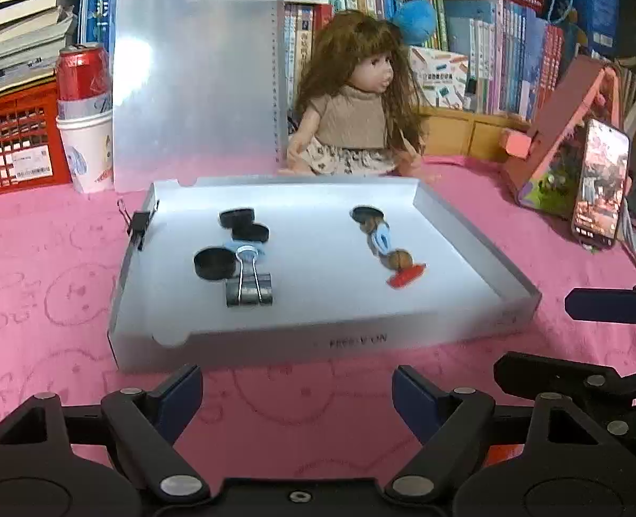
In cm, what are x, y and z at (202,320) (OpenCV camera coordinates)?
(-7.9, 4.2, 26.1)

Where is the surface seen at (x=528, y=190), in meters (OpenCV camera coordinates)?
(0.301, -0.099, 0.504)

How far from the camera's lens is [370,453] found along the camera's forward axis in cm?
19.2

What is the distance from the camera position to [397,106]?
504mm

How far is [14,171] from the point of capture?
423 mm

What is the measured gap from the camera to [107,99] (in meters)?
0.396

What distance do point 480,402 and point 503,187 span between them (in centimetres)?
57.2

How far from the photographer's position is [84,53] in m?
0.342

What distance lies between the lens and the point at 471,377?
0.799 ft

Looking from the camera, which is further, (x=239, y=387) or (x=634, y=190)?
(x=634, y=190)

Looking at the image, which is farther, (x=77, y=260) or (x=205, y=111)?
(x=205, y=111)

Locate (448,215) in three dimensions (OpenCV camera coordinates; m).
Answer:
(0.136, -0.046, 0.397)

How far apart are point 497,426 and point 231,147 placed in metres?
0.456

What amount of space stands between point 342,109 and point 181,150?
21.3 centimetres

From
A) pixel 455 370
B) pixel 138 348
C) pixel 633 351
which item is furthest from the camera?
pixel 633 351

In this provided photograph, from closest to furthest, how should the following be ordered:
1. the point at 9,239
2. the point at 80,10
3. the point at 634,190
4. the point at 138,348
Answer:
the point at 138,348 → the point at 9,239 → the point at 80,10 → the point at 634,190

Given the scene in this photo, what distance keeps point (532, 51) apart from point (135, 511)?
0.864 meters

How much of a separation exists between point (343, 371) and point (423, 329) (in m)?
0.060

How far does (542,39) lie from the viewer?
61.0 centimetres

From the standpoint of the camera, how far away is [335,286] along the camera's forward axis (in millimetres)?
311

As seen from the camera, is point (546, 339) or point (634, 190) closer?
point (546, 339)

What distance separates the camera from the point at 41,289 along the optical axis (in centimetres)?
26.9

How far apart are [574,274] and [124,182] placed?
0.530 meters
